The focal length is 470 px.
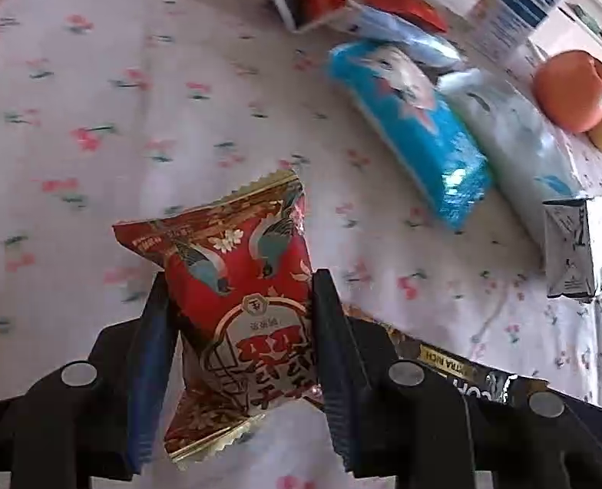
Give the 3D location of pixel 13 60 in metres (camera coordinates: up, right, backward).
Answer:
(0.076, -0.122, -0.162)

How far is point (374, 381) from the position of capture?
3.37 inches

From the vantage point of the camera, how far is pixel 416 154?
0.228 meters

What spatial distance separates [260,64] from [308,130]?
0.146 ft

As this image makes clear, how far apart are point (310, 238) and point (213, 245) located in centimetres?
8.9

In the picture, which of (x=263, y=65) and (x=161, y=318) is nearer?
(x=161, y=318)

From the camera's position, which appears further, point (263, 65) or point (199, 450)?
point (263, 65)

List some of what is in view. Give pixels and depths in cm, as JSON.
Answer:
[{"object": "silver pouch", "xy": [581, 249], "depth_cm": 23.2}, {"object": "white bottle", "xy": [527, 4], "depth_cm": 31.8}, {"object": "floral tablecloth", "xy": [67, 127], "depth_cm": 16.4}, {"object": "pale blue pack", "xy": [512, 142], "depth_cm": 27.6}, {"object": "red snack packet", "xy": [239, 303], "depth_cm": 10.8}, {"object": "blue snack bag", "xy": [412, 119], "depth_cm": 22.5}]

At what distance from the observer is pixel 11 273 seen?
0.441ft

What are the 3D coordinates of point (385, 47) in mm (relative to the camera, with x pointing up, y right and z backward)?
(110, 50, -249)

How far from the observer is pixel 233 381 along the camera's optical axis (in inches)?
4.16

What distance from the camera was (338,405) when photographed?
3.51 inches

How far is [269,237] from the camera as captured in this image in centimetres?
11.8

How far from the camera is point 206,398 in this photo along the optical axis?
0.108 metres

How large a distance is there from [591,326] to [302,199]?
0.847 ft

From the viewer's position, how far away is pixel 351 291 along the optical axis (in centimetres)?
19.6

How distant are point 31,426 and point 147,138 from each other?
0.457ft

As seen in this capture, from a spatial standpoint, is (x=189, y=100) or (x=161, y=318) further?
(x=189, y=100)
